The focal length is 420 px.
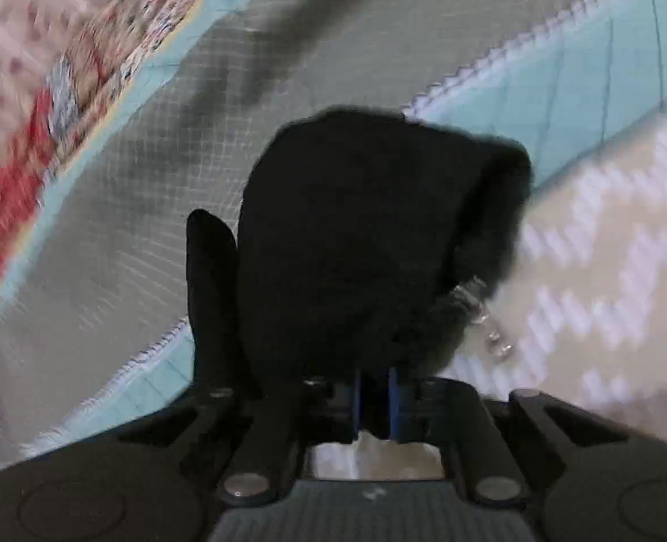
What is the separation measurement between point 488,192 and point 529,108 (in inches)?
2.09

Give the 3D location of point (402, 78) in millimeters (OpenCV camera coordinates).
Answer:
(37, -109, 221)

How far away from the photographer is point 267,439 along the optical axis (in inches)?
2.79

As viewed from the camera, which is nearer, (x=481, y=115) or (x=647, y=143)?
(x=647, y=143)

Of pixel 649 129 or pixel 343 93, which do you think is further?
pixel 343 93

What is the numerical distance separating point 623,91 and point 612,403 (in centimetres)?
11.9

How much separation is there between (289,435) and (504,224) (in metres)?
0.103

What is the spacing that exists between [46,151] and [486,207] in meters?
0.906

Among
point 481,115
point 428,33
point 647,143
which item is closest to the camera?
point 647,143

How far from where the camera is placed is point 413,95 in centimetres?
20.9

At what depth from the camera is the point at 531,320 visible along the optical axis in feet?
0.406

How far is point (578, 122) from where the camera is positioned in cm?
13.9

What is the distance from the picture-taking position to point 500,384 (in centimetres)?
12.2

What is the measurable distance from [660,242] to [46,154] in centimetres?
96.3

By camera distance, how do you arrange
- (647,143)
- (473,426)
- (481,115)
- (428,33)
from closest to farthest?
(473,426) → (647,143) → (481,115) → (428,33)

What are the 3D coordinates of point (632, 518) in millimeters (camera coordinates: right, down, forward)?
(39, 34, 40)

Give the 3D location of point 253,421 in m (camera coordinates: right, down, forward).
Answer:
(-0.016, 0.029, 0.079)

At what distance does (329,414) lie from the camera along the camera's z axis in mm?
91

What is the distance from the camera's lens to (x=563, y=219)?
12.9cm

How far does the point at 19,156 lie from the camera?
78.7 cm

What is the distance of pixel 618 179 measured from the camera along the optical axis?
4.70 inches

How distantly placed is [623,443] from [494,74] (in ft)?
0.574

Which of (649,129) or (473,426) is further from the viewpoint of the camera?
(649,129)
